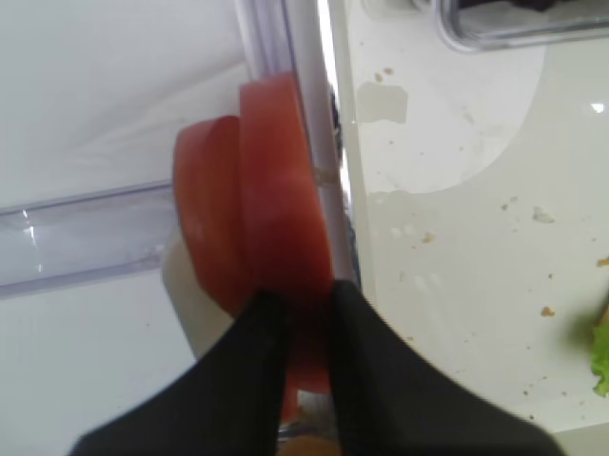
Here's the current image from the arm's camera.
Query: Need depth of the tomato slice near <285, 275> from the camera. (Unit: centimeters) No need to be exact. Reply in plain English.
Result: Close to 10 cm.
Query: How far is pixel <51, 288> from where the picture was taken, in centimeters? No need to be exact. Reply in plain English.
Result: Close to 18 cm.
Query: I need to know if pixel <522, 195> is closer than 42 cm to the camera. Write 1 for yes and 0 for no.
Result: 1
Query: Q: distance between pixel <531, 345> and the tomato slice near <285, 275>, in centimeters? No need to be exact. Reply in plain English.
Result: Straight line: 16 cm.
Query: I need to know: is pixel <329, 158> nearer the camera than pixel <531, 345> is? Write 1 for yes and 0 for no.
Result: 1
